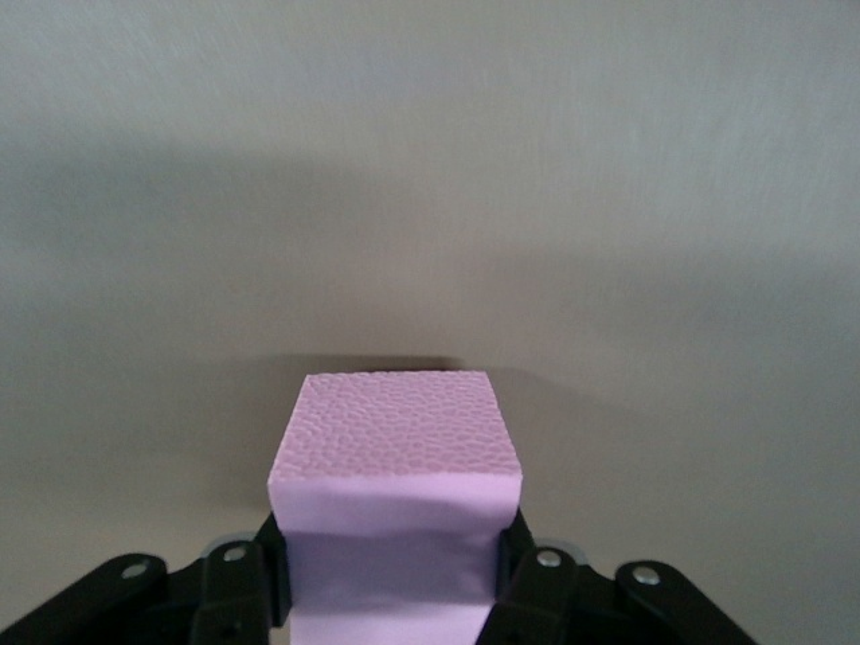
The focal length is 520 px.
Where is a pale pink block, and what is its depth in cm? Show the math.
Position in the image: (395, 480)
Edges: (273, 507), (515, 507)
Apparent size = 515 - 273 = 242 px
Actual size: about 5.5 cm
Depth = focal length * actual size / apparent size = 520 * 5.5 / 242 = 11.8 cm
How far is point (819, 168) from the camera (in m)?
0.168
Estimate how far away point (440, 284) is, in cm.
18.1
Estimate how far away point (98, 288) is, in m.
0.184
